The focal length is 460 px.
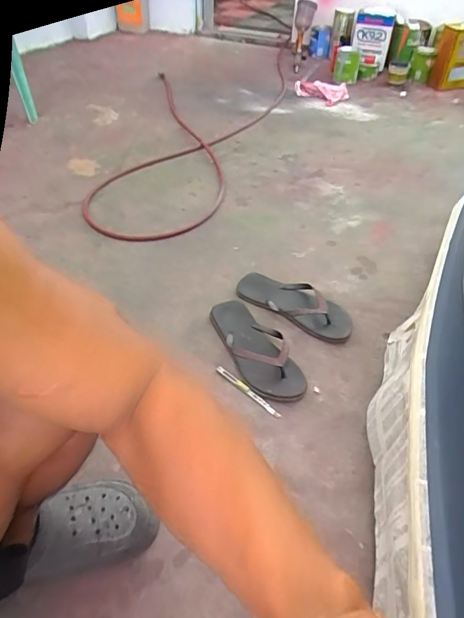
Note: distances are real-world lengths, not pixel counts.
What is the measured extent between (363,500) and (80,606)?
0.42 m

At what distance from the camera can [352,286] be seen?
1031 millimetres

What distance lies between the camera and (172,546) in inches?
25.43

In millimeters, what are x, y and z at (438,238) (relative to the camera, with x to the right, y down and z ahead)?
(501, -172, 1109)

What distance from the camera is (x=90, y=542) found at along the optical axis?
590 millimetres

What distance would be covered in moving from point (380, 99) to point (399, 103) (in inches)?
4.08

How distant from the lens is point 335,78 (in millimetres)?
2032

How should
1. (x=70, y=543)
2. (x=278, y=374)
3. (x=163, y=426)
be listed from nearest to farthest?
(x=163, y=426)
(x=70, y=543)
(x=278, y=374)

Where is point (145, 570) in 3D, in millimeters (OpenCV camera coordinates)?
(-118, 355, 618)

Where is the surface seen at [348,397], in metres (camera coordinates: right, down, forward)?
(0.209, 0.159, 0.818)

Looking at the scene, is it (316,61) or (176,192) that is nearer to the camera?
(176,192)

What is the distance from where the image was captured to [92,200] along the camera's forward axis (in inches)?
51.27

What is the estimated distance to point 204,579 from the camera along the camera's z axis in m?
0.61

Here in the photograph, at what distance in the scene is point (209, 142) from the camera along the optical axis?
1.57 meters

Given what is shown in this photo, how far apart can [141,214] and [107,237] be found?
0.444 ft

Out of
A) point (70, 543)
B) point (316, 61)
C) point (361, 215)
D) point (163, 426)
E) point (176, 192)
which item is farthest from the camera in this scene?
point (316, 61)

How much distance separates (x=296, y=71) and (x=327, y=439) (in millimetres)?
1880

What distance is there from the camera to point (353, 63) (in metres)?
1.84

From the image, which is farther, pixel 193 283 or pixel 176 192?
pixel 176 192

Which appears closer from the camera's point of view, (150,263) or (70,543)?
(70,543)

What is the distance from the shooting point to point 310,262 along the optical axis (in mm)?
1110

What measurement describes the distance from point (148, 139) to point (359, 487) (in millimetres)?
1300

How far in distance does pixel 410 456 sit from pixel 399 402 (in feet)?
0.35
